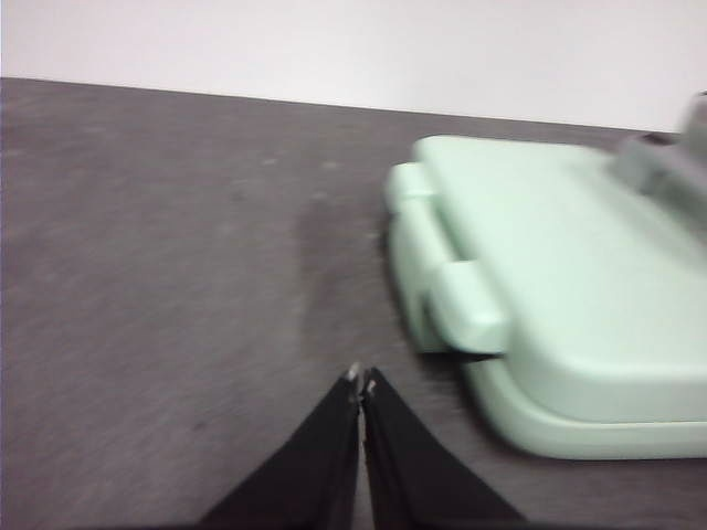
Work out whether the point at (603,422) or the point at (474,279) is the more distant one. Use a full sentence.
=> Between the point at (603,422) and the point at (474,279), the one lying at greater depth is the point at (474,279).
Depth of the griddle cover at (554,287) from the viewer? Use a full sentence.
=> The photo places the griddle cover at (554,287) at a depth of 24.4 cm.
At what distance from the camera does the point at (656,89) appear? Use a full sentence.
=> The point at (656,89) is at a depth of 75.0 cm.
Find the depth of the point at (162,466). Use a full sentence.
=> The distance between the lens and the point at (162,466) is 23.9 cm.
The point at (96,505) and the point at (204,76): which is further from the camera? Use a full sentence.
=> Looking at the point at (96,505) and the point at (204,76), the one further back is the point at (204,76).
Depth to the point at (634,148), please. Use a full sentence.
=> The point at (634,148) lies at roughly 34.1 cm from the camera.
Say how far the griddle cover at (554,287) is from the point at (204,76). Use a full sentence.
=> Between the griddle cover at (554,287) and the point at (204,76), the distance is 57.1 cm.
